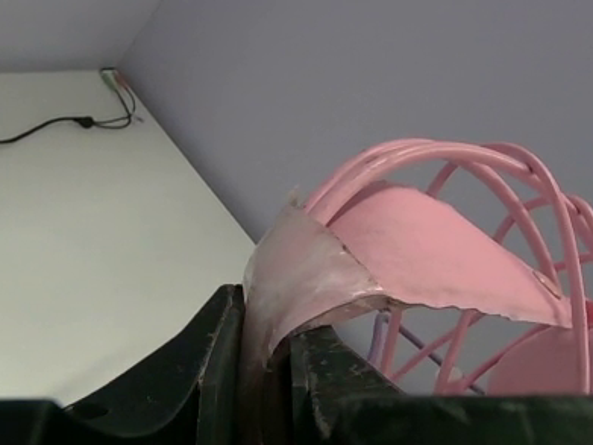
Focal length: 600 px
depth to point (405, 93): 78.4 centimeters
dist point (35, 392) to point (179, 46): 57.5 centimeters
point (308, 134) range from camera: 86.1 centimeters
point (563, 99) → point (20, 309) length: 64.1 centimeters
